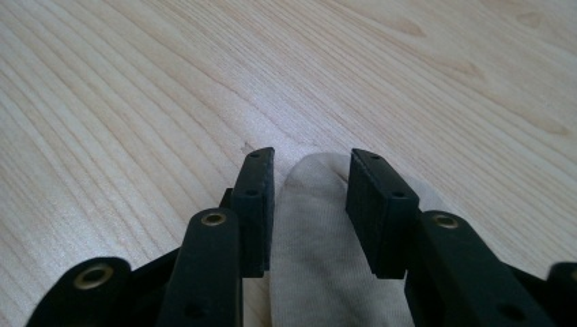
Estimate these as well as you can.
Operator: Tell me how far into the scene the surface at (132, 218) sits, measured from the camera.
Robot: ~0.111 m
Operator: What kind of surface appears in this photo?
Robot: A light wood-grain surface.
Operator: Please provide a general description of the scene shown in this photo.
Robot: The two black jaws of a gripper extend in from the lower edge of the photo, on either side of a pale grey piece of fabric with a rounded end. The fabric rests on a light surface with a wood-grain pattern, which is otherwise empty.
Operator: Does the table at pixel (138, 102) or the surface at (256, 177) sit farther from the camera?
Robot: the table at pixel (138, 102)
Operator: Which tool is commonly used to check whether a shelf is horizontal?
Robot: A spirit level.
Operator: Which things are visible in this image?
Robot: A black two-jaw gripper, a pale grey fabric item and a light wood-grain surface are visible.
